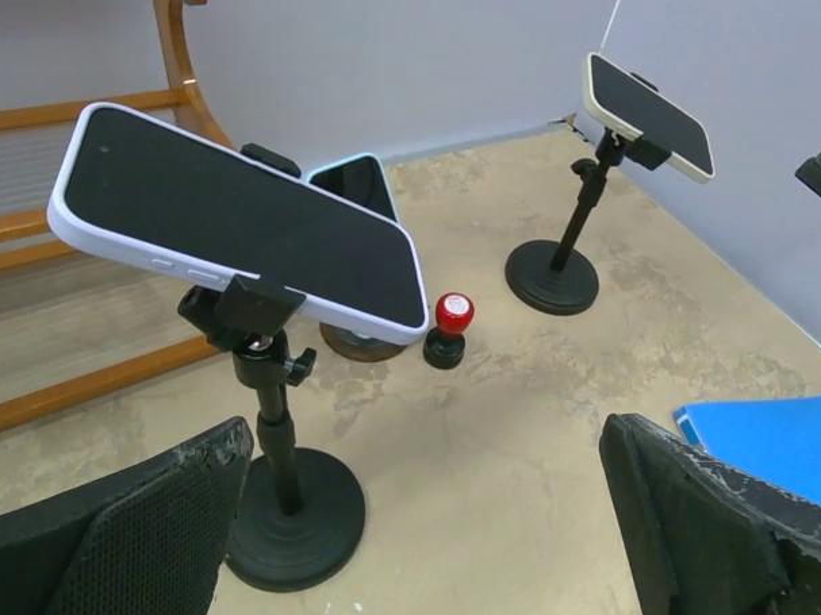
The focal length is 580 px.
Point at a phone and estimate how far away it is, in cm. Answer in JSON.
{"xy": [167, 203], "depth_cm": 21.0}
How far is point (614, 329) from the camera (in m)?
0.66
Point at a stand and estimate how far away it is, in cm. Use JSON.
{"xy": [298, 526], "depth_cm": 43.2}
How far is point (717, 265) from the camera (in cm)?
78.2
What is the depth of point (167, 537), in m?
0.10
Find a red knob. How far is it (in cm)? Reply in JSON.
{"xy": [453, 307], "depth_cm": 52.7}
